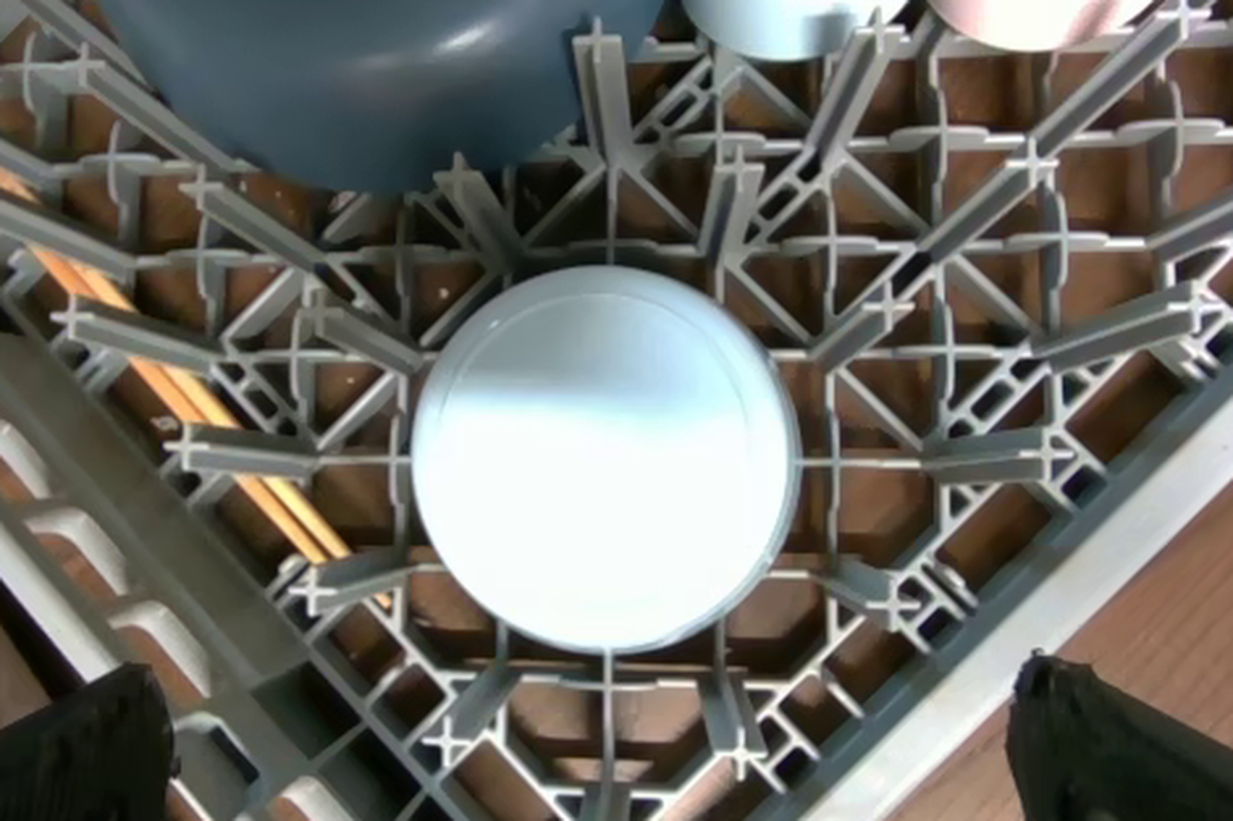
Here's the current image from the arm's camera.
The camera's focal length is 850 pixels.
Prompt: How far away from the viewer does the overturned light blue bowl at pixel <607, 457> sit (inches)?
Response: 8.6 in

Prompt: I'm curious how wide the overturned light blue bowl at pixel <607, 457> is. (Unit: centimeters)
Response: 10.2 cm

